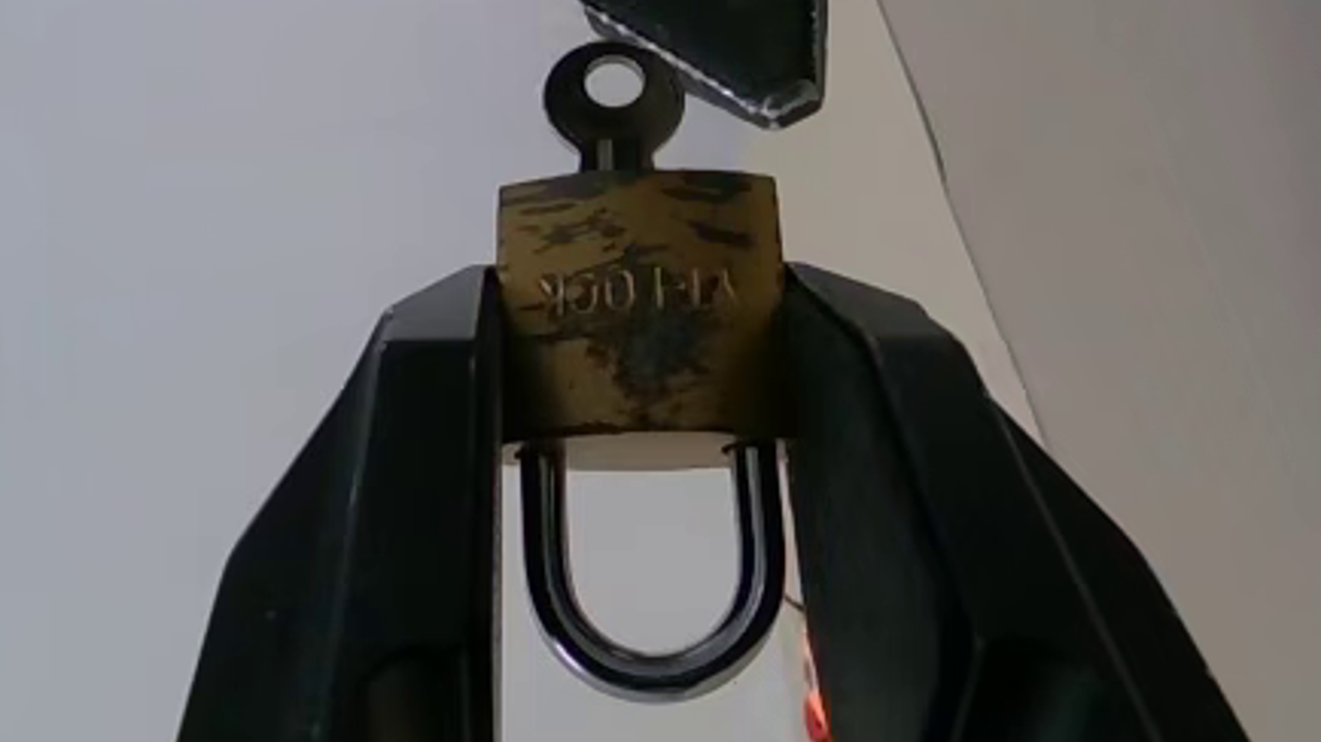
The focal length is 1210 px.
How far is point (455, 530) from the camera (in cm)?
6.7
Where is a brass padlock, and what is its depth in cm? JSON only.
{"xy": [637, 272], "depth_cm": 9.2}
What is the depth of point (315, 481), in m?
0.073
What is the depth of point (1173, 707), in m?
0.060
